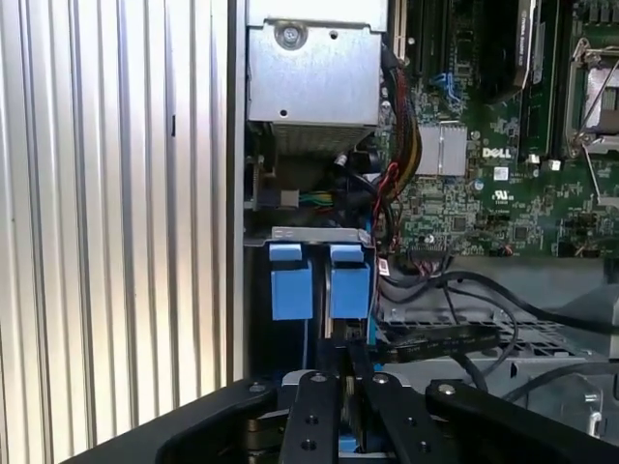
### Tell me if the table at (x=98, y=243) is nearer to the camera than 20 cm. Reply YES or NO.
NO.

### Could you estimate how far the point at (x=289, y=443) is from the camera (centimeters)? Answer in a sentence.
The camera sees the point at (x=289, y=443) at a depth of 7.5 cm.

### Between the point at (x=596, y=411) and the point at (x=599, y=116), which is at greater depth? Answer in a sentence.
Of the two, the point at (x=596, y=411) and the point at (x=599, y=116), the farther is the point at (x=599, y=116).

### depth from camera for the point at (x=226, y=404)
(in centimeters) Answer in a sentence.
The camera is separated from the point at (x=226, y=404) by 9.2 cm.

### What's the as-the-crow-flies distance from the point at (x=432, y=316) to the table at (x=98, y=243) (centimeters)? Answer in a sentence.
Taking depth into account, the point at (x=432, y=316) and the table at (x=98, y=243) are 31.3 cm apart.

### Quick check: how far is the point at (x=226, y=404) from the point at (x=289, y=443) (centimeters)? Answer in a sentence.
Going straight from the point at (x=226, y=404) to the point at (x=289, y=443) covers 2.3 cm.

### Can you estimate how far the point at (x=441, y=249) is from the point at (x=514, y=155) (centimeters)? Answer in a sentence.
The real-world distance between the point at (x=514, y=155) and the point at (x=441, y=249) is approximately 10.6 cm.

